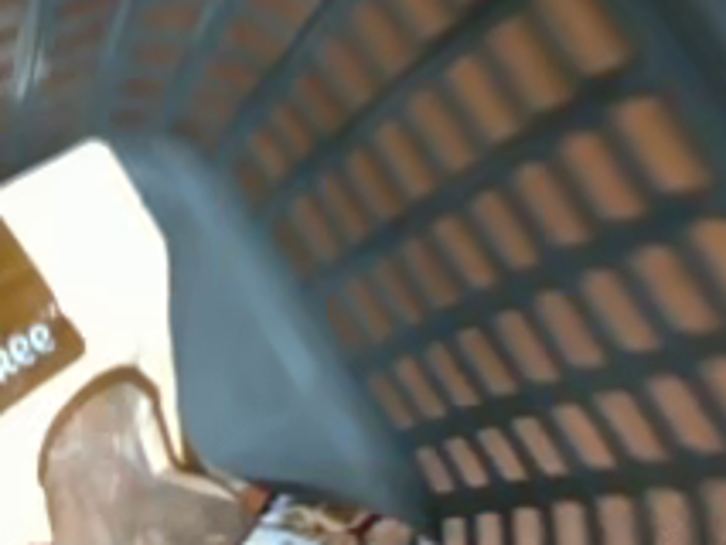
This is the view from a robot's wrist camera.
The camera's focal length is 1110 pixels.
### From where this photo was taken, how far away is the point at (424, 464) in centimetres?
43.3

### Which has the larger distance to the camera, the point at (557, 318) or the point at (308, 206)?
point at (308, 206)

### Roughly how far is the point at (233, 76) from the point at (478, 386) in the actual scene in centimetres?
13.6

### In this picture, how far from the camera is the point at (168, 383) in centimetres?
41.5

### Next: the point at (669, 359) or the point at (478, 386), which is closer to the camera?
point at (669, 359)

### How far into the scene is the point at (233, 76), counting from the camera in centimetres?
38.3

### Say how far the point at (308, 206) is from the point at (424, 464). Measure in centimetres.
11.2

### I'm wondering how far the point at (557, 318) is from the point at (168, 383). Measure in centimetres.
15.6

